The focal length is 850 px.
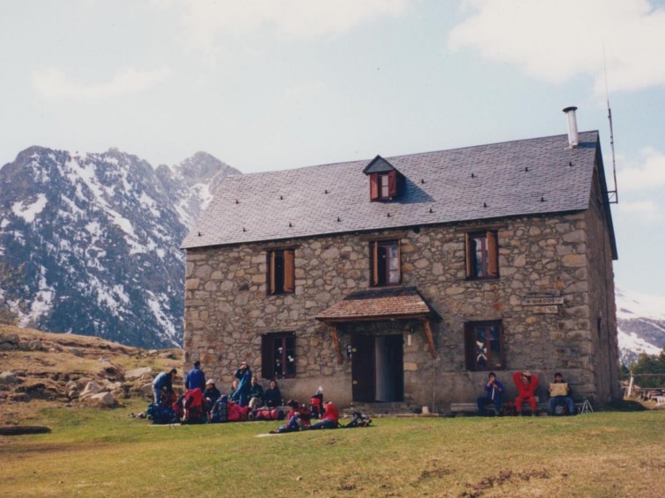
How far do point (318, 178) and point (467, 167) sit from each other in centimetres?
563

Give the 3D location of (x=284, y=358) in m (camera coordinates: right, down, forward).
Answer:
(-1.56, 3.54, 27.31)

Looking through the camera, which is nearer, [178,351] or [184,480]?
[184,480]

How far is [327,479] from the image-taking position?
556 inches

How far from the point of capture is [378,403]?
26075 mm

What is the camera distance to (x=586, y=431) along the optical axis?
17.0 m

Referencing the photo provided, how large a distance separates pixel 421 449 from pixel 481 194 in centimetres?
1206

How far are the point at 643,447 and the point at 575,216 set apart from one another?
34.4 ft

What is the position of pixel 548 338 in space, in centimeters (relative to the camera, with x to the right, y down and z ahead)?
(612, 254, 2404)

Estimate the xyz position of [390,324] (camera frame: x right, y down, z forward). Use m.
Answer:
(1.78, 2.30, 25.94)

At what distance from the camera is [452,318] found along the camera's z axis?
2536 centimetres

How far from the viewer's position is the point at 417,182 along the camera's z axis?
93.0ft

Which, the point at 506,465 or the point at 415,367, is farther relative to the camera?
the point at 415,367

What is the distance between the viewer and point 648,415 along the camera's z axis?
68.8ft

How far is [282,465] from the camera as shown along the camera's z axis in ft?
50.8

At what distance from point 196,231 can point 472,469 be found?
1766cm

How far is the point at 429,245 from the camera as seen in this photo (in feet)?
85.7

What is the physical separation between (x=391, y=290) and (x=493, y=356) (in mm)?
3693

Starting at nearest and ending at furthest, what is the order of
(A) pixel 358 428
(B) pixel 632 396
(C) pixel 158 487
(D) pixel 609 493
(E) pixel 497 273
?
1. (D) pixel 609 493
2. (C) pixel 158 487
3. (A) pixel 358 428
4. (E) pixel 497 273
5. (B) pixel 632 396

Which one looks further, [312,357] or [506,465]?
[312,357]

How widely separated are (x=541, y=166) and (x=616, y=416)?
9.20 m

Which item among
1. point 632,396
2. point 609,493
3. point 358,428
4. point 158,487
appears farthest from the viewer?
point 632,396

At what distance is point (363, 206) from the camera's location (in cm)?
2815
